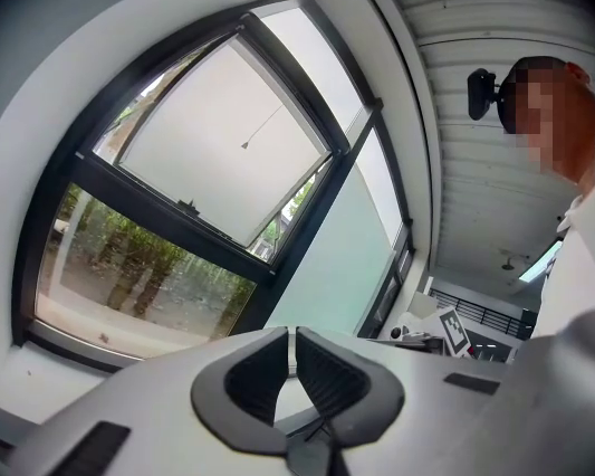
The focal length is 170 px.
Input: Tell me the depth offset from the blind at x=221, y=132 to the spot at pixel x=361, y=113. [centimetres] Number only.
Output: 40.1
Input: How much distance separates the camera from the spot at pixel x=303, y=303 in centimetres? Number only.
Output: 109.8
Input: How far from the blind at x=221, y=132 is the spot at pixel x=169, y=205 in centimetres? Number only.
Output: 45.1
Input: Could you work out the distance between the spot at pixel x=361, y=113 and the spot at pixel x=303, y=303 in centimetres? Number only.
Output: 145.4
Input: How far does the spot at pixel x=247, y=131 lie from the point of view of this shot in centimetres? Number only.
Output: 73.0
